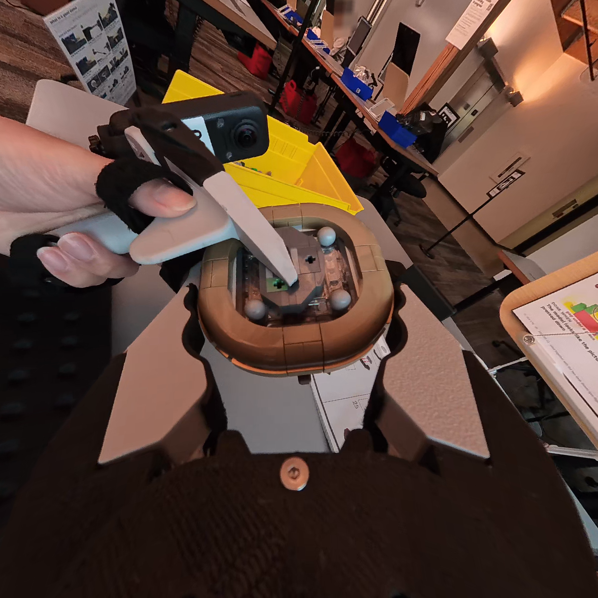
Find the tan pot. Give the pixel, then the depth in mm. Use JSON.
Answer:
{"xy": [292, 336], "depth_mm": 107}

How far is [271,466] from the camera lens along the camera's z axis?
0.168ft

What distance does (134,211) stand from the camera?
0.400 feet

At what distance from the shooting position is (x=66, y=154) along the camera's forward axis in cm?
11.9

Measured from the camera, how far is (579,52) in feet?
16.148

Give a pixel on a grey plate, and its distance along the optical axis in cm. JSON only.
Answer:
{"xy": [307, 268], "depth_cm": 12.2}

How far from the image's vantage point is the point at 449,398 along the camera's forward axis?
0.226ft

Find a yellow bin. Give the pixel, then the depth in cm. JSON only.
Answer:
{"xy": [291, 174], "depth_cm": 55.9}

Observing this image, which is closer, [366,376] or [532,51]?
[366,376]

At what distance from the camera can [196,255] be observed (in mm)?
156

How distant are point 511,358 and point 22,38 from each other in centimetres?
450.7

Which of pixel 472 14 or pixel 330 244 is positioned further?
pixel 472 14

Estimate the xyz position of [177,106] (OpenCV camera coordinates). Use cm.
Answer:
(-8.8, -13.9, 18.1)

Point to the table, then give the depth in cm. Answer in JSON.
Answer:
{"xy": [272, 417], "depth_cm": 25.4}

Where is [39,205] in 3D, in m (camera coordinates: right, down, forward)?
(-0.131, -0.047, 0.127)

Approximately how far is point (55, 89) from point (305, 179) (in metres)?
0.416

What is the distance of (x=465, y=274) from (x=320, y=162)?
3767mm

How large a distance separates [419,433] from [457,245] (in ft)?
16.517

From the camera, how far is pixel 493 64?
480.8 centimetres

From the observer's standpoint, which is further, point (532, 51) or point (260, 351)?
point (532, 51)

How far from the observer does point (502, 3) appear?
90.82 inches
